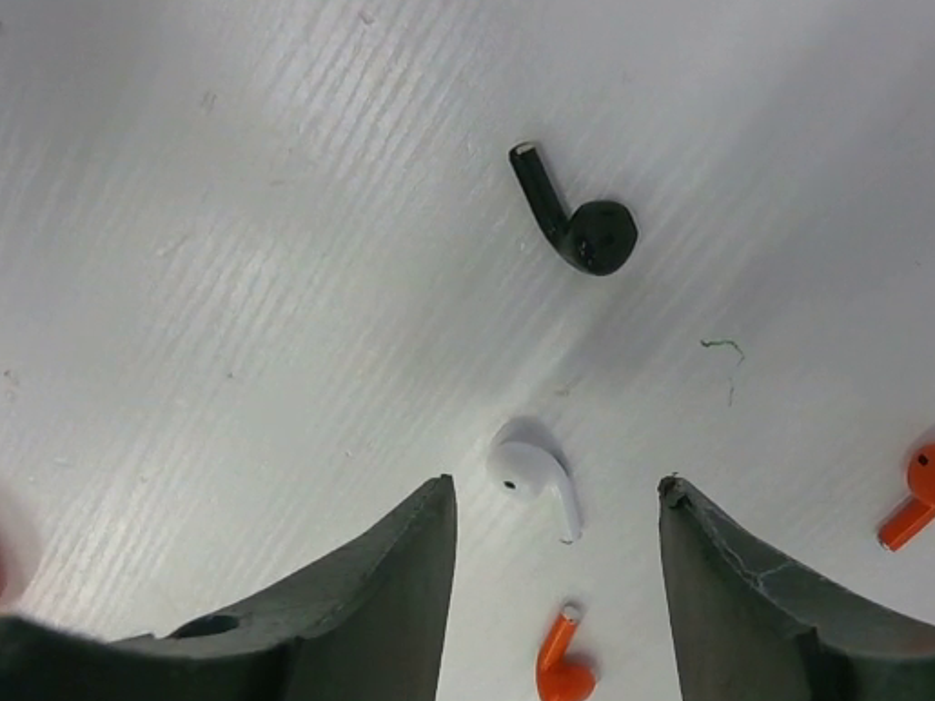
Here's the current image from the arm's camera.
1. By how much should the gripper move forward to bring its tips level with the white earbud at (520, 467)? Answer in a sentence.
Projected onto the approach axis, the distance from the fingertips to the white earbud at (520, 467) comes to 0.9 inches.
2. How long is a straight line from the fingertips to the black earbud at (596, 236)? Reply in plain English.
Straight-line range from the fingertips to the black earbud at (596, 236): 2.1 inches.
